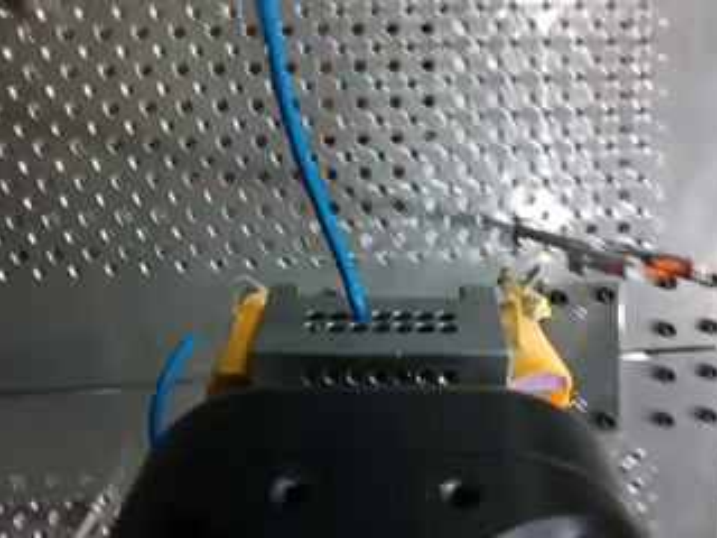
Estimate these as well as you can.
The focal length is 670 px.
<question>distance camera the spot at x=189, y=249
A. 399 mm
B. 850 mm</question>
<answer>A.</answer>
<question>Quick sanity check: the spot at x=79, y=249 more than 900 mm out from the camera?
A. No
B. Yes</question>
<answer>A.</answer>
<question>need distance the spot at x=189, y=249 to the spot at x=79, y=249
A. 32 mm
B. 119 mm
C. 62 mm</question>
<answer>C.</answer>
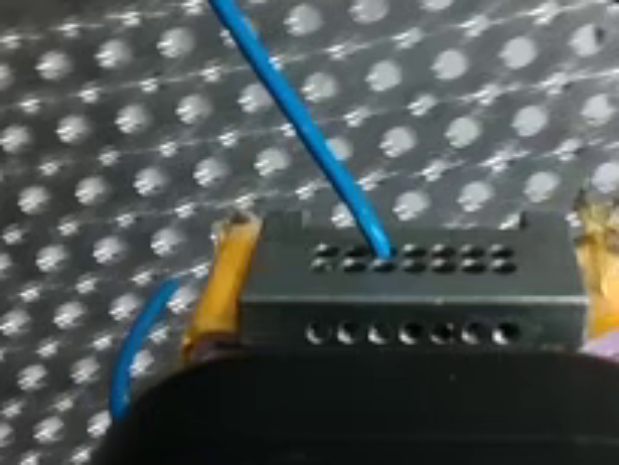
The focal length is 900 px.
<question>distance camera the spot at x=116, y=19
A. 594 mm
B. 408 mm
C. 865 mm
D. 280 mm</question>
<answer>D.</answer>
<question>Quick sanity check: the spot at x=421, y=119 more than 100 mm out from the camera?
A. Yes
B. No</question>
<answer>A.</answer>
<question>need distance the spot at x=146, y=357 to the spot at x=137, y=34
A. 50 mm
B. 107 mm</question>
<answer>B.</answer>
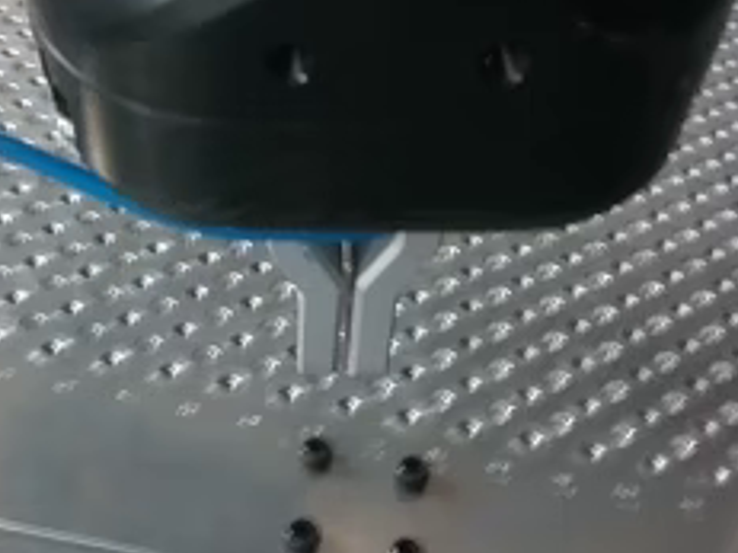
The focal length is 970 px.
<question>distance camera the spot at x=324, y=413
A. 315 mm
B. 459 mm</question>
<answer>A.</answer>
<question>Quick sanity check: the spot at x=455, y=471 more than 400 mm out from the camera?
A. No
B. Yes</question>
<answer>A.</answer>
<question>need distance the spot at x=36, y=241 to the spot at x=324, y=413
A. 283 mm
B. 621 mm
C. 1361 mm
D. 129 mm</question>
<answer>D.</answer>
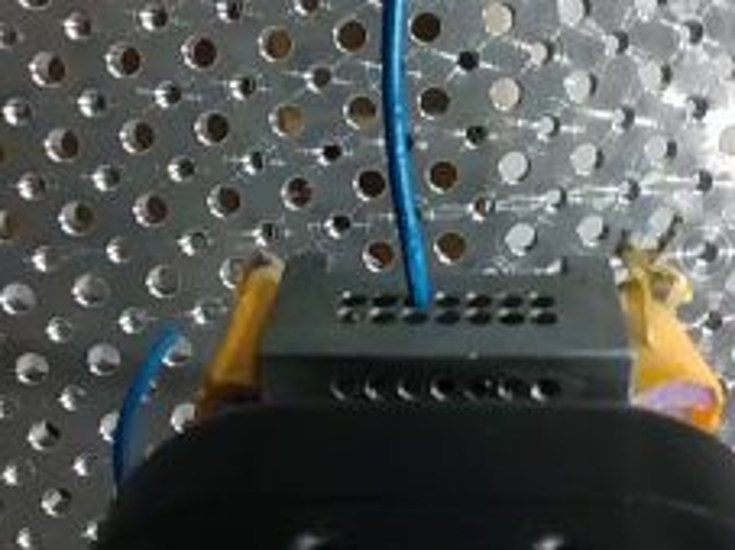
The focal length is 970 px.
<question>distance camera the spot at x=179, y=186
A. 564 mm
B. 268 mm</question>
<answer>B.</answer>
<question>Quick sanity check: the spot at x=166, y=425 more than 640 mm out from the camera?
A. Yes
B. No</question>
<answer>B.</answer>
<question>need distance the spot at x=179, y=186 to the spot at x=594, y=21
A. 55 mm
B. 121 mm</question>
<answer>B.</answer>
